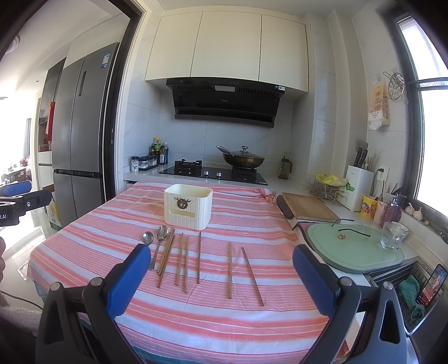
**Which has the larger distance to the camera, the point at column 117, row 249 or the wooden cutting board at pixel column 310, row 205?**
The wooden cutting board at pixel column 310, row 205, by depth.

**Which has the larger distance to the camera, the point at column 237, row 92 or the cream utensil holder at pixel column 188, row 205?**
The point at column 237, row 92, by depth.

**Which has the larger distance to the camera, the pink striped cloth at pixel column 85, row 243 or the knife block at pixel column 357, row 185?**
The knife block, by depth.

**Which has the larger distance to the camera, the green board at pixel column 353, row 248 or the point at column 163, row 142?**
The point at column 163, row 142, by depth.

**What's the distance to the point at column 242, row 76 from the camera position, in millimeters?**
Estimated at 1008 mm.

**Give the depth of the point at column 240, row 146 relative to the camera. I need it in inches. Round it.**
Looks like 60 in.

